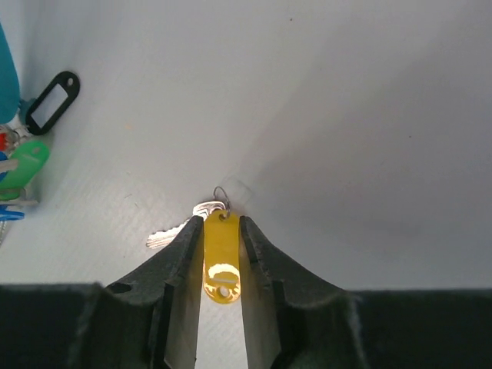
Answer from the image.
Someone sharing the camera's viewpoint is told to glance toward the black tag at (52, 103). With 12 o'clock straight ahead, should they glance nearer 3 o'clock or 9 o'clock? 9 o'clock.
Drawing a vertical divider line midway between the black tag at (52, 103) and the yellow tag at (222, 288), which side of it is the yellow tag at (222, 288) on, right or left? Right.
